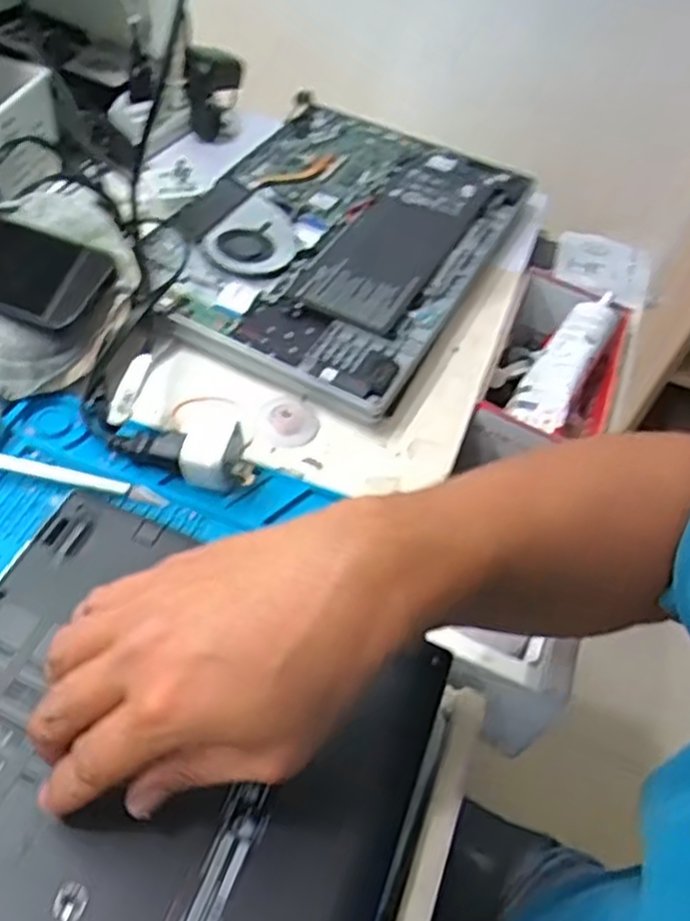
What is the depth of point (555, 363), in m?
0.590
